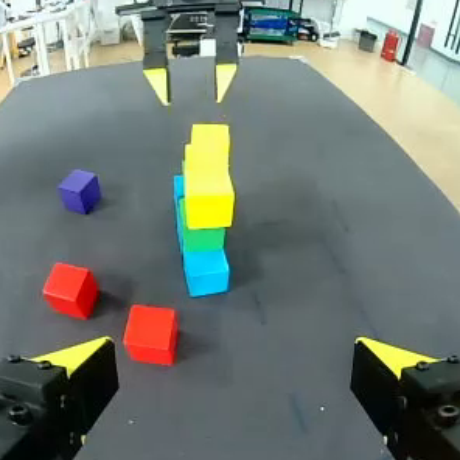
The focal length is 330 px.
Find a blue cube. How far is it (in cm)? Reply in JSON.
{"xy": [207, 269], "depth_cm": 23.9}
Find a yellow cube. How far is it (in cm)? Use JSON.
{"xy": [210, 199], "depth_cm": 20.6}
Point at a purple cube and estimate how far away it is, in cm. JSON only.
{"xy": [78, 188], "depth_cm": 28.4}
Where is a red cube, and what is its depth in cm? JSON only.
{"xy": [151, 328], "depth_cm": 19.7}
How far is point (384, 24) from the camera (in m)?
3.766
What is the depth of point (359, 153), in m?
0.432
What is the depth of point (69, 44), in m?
2.029
